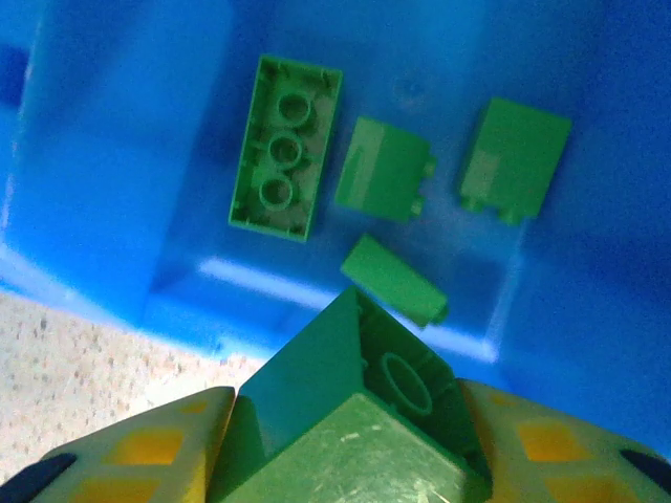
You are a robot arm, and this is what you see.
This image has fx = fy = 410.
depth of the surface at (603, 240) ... 12.1 cm
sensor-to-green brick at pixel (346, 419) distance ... 6.1 cm
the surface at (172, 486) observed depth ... 5.5 cm
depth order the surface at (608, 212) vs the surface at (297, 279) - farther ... the surface at (297, 279)
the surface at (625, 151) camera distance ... 12.3 cm
